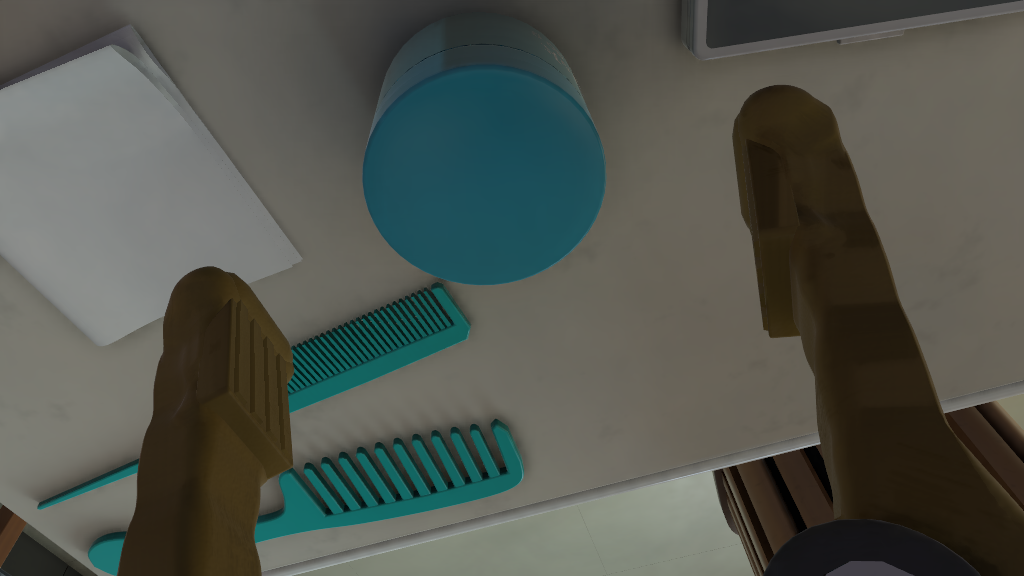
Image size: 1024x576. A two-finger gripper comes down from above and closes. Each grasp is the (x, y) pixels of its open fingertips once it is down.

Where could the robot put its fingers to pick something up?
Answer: [[337, 147], [622, 127]]

